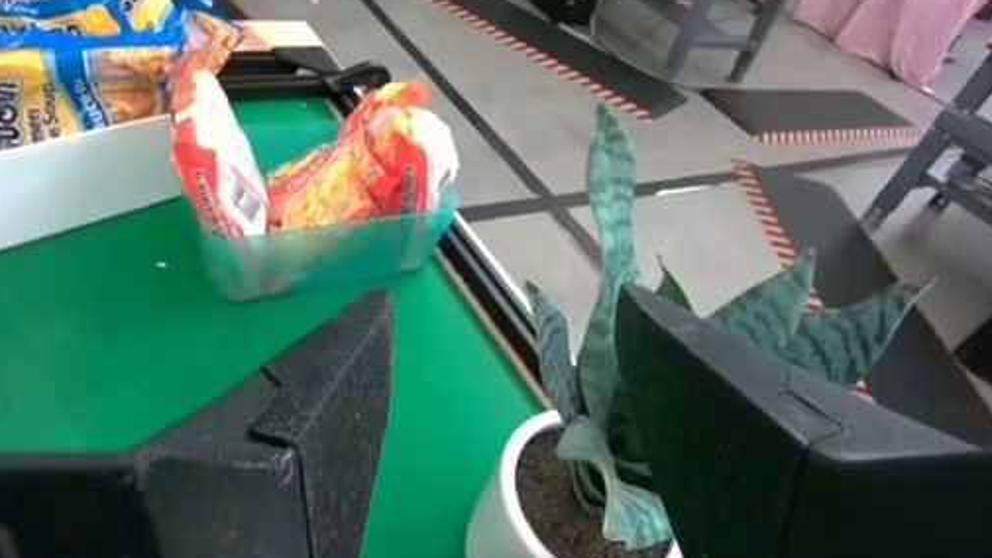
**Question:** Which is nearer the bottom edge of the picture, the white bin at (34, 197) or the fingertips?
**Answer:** the fingertips

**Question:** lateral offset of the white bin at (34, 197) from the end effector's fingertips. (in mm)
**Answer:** left by 289 millimeters

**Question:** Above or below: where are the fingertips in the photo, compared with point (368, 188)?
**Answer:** below

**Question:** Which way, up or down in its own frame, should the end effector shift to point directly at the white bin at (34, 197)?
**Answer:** down

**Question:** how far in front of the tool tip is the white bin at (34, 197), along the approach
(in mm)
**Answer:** 295 millimeters

